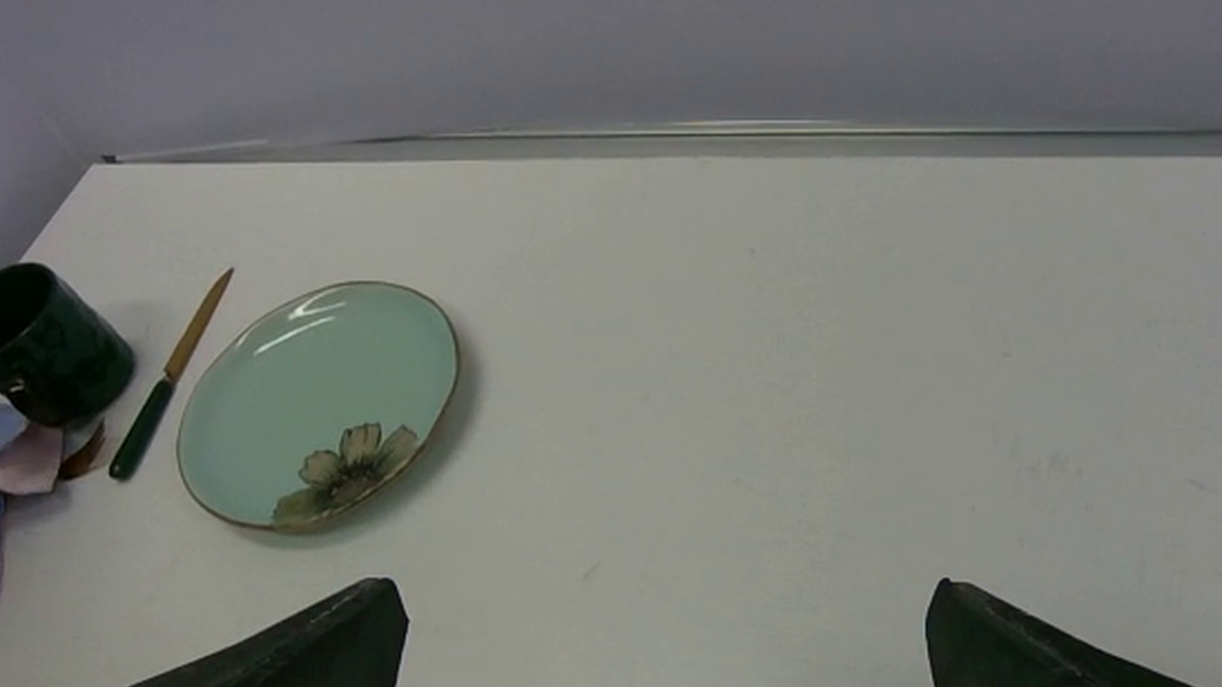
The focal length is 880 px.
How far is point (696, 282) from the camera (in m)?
0.574
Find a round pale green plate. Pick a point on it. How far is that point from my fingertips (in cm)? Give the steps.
Where the fingertips would meet: at (659, 597), depth ~ 14.9 cm
Round pale green plate: at (317, 409), depth ~ 59.2 cm
Ahead = object depth - fingertip depth = 59.2 - 14.9 = 44.3 cm
Right of the fingertips ~ -23.1 cm
Down from the fingertips ~ -6.4 cm
Straight-line distance = sqrt(ahead**2 + right**2 + down**2) = sqrt(44.3**2 + (-23.1)**2 + (-6.4)**2) = 50.4 cm
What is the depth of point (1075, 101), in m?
0.579
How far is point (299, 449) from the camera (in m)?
0.577
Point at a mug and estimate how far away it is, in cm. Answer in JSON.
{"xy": [30, 337], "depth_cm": 57.7}
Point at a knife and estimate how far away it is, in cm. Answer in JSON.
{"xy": [128, 456], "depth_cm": 60.4}
